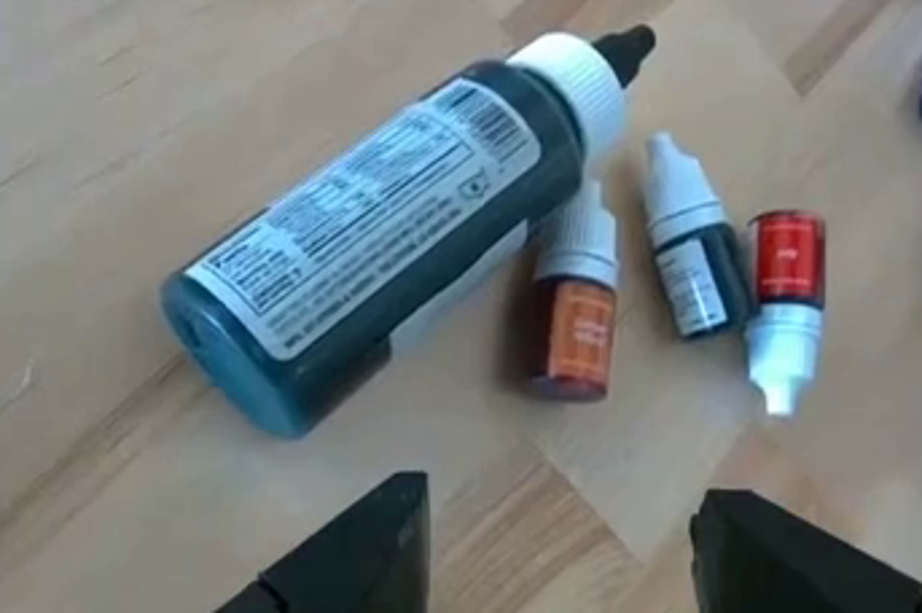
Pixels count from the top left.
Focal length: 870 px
> For someone opposite the camera, to bring the dark bottle at <297, 305> closer to the small orange-brown bottle at <571, 342>, should I say move it to your left or right?
left
> Suppose a robot must pull the dark bottle at <297, 305>, not push it, so it ends up further off-centre in the image. Which side of the dark bottle at <297, 305> should the gripper hold, right or left?
left
